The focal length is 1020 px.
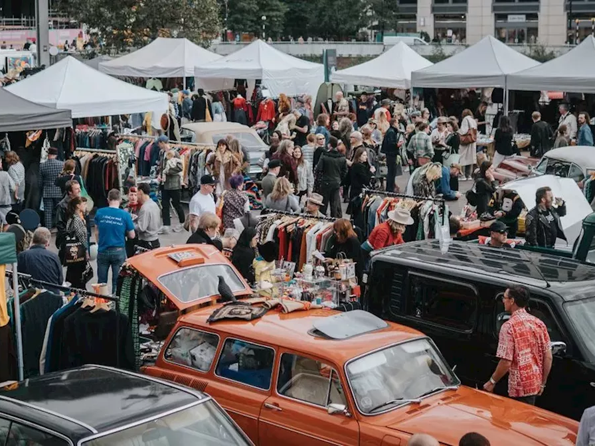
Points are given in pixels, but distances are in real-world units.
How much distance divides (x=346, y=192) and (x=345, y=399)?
13.7 m

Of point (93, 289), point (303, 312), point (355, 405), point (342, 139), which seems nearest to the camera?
point (355, 405)

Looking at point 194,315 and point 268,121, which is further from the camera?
point 268,121

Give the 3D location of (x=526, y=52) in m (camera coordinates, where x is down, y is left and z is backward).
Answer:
(-11.00, -14.81, -66.22)

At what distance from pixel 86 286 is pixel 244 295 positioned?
430cm

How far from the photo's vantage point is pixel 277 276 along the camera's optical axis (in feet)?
39.6

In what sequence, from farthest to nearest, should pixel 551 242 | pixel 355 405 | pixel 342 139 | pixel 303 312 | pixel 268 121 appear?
pixel 268 121, pixel 342 139, pixel 551 242, pixel 303 312, pixel 355 405

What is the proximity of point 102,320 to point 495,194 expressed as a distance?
7234mm

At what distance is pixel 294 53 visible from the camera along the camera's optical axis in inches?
2803

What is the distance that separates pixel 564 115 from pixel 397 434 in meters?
20.0

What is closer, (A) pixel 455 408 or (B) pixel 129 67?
(A) pixel 455 408

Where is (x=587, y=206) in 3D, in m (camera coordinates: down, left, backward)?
(-0.25, -4.20, -14.88)

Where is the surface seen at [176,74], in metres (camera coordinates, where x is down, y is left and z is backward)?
(-4.81, 3.91, -33.02)

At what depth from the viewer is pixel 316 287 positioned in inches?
461

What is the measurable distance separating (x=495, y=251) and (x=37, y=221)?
6358 mm

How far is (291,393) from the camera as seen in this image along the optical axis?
7872mm

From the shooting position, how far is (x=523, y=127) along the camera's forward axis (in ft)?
94.9

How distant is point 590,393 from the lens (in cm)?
860

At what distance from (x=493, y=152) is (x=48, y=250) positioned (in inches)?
618

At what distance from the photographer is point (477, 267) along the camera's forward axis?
9571 mm

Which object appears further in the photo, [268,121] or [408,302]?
[268,121]

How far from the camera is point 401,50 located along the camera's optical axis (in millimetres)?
32644

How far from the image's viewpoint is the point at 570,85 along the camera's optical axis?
2508cm
